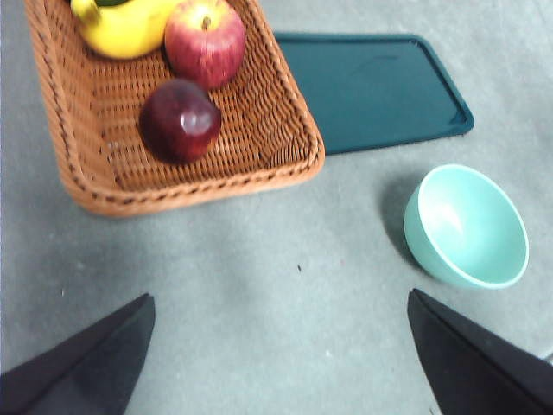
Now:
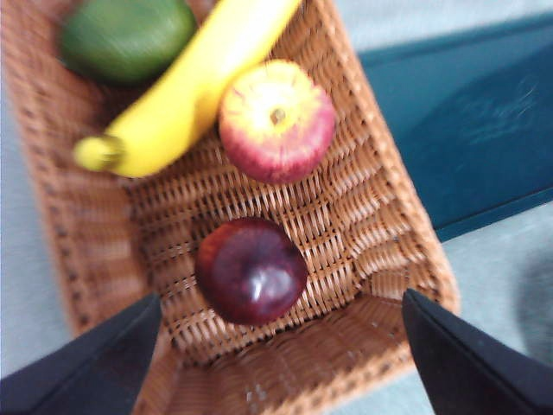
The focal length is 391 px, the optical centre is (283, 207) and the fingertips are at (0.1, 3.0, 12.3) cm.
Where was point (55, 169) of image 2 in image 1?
[48, 17]
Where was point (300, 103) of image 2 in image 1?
[221, 15]
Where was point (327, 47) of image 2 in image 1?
[244, 3]
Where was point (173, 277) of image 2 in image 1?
[121, 138]
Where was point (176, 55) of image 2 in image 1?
out of view
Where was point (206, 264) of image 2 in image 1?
[148, 101]
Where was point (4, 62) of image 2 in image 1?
out of view
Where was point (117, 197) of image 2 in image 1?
[84, 75]
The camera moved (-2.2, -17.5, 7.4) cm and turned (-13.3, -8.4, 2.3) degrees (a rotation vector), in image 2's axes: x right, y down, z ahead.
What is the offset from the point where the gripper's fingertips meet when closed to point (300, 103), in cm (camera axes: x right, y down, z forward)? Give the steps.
Match in image 1: (221, 15)
Lens distortion: small
With the camera's turn undone = (221, 15) rotated by (13.3, 8.4, -2.3) degrees = (263, -108)
Disparity in y = -108 − 103 = -211 px
Pixels from centre = -108 − 207 = -315 px
Depth = (focal length × move down − pixels from centre × move ahead) ÷ disparity = (391 × (-17.5) − (-315) × 7.4) ÷ (-211) = (-6842.5 − (-2331)) ÷ (-211) = -4511.5 ÷ (-211) = 21.4 cm
Right of the camera = (x − centre x) × depth ÷ focal length = (300 − 283) × 21.4 ÷ 391 = 0.9 cm
Down from the camera = (y − centre y) × depth ÷ focal length = (103 − 207) × 21.4 ÷ 391 = -5.7 cm
From the fingertips = (right, down, depth) − fingertips = (0.9, -5.7, 21.4) − (0.1, 3.0, 12.3) = (0.8, -8.7, 9.1) cm
Would the fingertips close on that exact spot? no
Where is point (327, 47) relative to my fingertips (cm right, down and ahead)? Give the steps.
Match in image 1: (244, 3)
Lens distortion: small
With the camera's turn undone = (244, 3) rotated by (13.3, 8.4, -2.3) degrees = (288, -128)
Disparity in y = -128 − 47 = -175 px
Pixels from centre = -128 − 207 = -335 px
Depth = (focal length × move down − pixels from centre × move ahead) ÷ disparity = (391 × (-17.5) − (-335) × 7.4) ÷ (-175) = (-6842.5 − (-2479)) ÷ (-175) = -4363.5 ÷ (-175) = 24.9 cm
Right of the camera = (x − centre x) × depth ÷ focal length = (327 − 283) × 24.9 ÷ 391 = 2.8 cm
Down from the camera = (y − centre y) × depth ÷ focal length = (47 − 207) × 24.9 ÷ 391 = -10.2 cm
From the fingertips = (right, down, depth) − fingertips = (2.8, -10.2, 24.9) − (0.1, 3.0, 12.3) = (2.7, -13.2, 12.6) cm
Would the fingertips close on that exact spot? no
